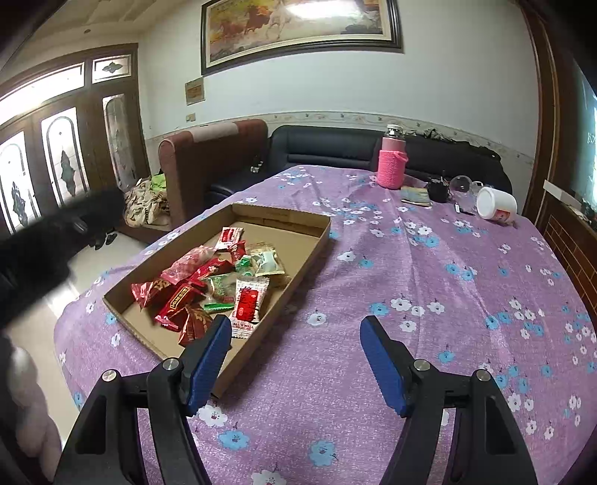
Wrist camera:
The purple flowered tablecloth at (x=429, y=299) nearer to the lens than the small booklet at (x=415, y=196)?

yes

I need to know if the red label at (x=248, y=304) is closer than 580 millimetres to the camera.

yes

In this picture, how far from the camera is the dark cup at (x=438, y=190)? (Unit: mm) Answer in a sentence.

The estimated depth of the dark cup at (x=438, y=190) from the camera is 516 millimetres.

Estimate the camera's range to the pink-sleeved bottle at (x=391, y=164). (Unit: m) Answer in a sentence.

The pink-sleeved bottle at (x=391, y=164) has a depth from the camera of 0.553 metres.

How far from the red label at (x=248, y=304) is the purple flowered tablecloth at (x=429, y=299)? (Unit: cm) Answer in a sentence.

The purple flowered tablecloth at (x=429, y=299) and the red label at (x=248, y=304) sit about 22.7 centimetres from each other.

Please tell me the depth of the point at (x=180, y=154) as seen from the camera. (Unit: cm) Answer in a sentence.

The z-distance from the camera to the point at (x=180, y=154) is 112.8 centimetres.

